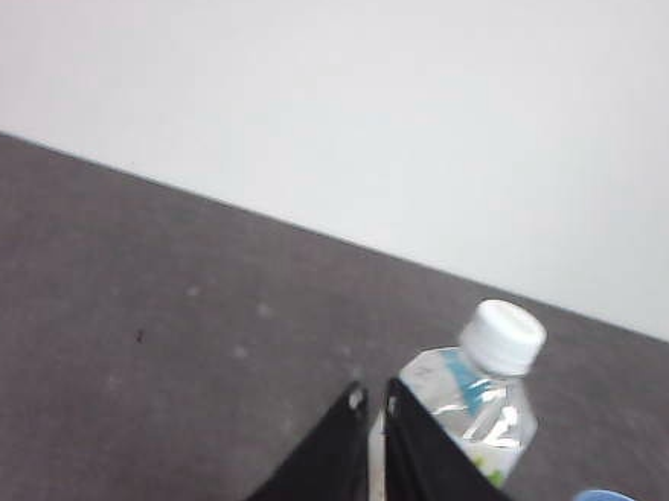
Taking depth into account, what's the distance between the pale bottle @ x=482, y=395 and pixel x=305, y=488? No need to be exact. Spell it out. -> Eight inches
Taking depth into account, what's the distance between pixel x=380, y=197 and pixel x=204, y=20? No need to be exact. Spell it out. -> Ten inches
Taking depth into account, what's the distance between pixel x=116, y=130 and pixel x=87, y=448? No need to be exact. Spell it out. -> Sixteen inches
